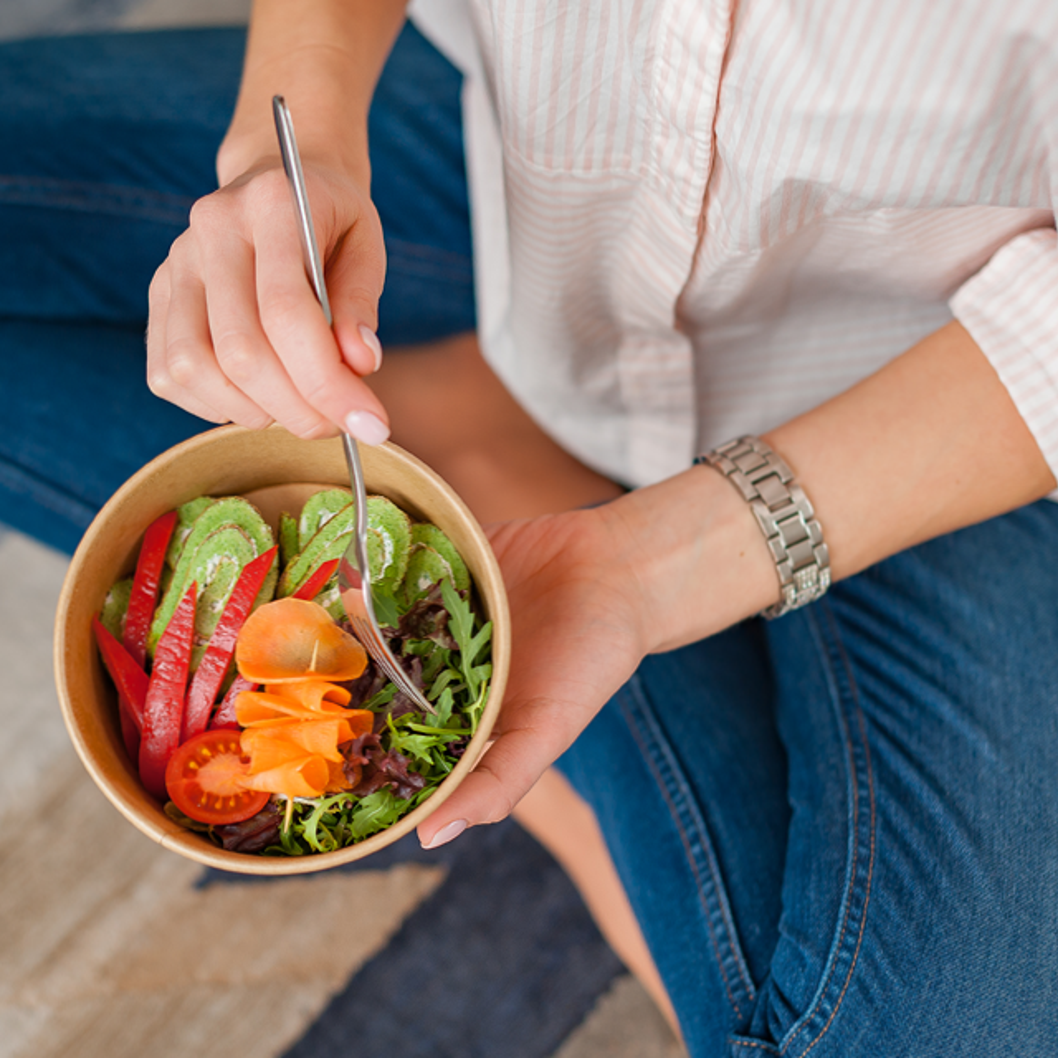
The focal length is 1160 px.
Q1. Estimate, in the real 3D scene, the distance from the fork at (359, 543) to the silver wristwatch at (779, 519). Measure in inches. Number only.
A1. 7.0

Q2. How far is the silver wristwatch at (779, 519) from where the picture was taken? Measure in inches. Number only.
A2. 17.3

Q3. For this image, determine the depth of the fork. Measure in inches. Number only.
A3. 14.1

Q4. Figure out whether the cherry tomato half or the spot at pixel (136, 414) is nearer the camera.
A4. cherry tomato half

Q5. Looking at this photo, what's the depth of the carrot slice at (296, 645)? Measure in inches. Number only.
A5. 14.2

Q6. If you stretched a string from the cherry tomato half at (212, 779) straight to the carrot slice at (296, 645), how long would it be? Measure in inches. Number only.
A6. 2.0

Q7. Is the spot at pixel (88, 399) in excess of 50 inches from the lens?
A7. no

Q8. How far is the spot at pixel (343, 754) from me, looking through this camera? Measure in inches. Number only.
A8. 14.0

